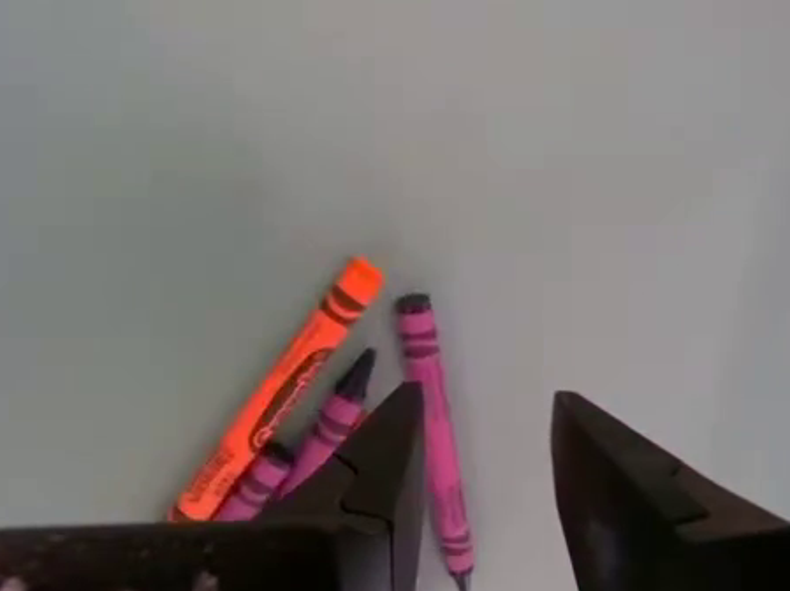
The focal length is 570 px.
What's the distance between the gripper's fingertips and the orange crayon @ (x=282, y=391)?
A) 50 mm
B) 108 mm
A)

